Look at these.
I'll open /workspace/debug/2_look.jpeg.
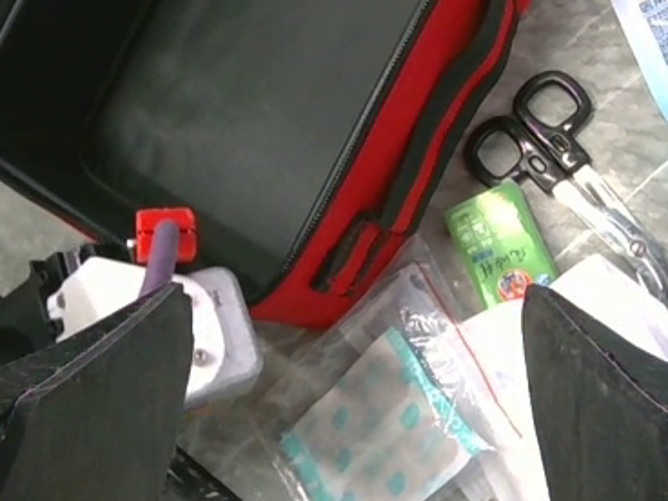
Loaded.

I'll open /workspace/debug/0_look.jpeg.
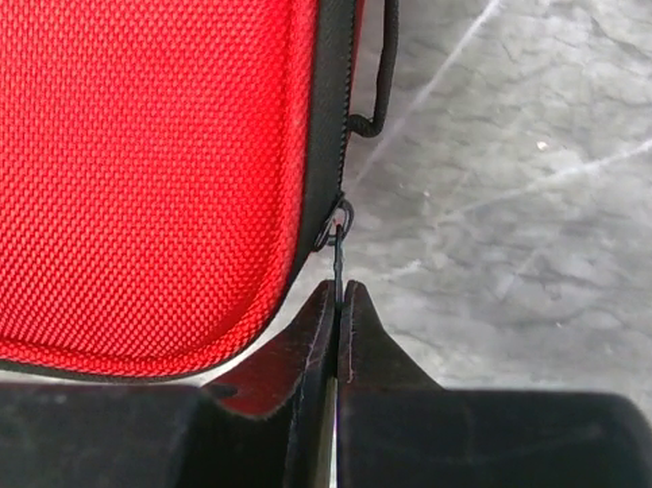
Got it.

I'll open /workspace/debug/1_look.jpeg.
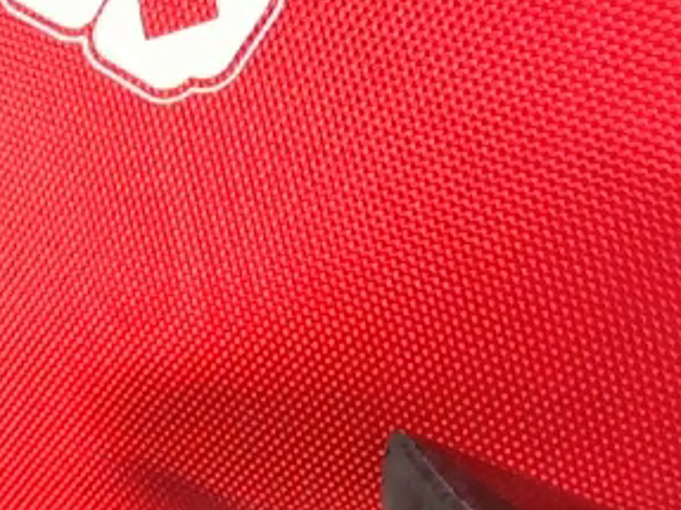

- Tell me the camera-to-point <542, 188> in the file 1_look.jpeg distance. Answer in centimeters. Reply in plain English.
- The camera is 14.4 cm from point <542, 188> in the file 1_look.jpeg.
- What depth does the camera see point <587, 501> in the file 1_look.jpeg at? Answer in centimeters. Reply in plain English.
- Looks like 14.2 cm.
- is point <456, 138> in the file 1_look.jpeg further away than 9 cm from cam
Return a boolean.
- True
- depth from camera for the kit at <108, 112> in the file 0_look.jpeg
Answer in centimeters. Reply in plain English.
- About 13.7 cm from the camera.
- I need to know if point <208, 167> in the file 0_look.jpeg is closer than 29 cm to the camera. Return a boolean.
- True
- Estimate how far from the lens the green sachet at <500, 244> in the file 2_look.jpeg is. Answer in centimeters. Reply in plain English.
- The green sachet at <500, 244> in the file 2_look.jpeg sits about 30.9 cm away.
